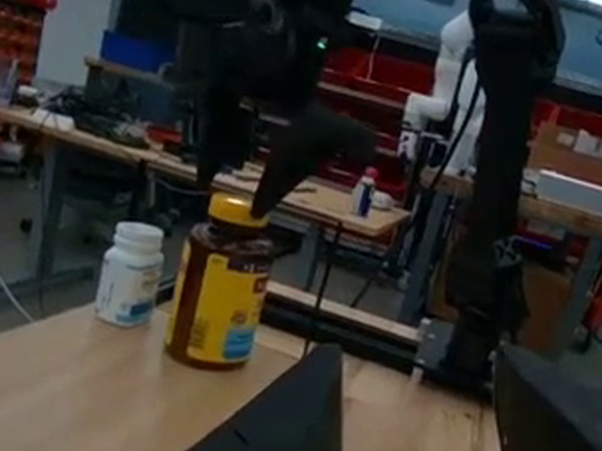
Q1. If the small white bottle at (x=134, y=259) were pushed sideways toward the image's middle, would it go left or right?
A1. Right

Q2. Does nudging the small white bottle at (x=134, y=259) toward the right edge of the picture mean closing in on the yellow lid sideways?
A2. Yes

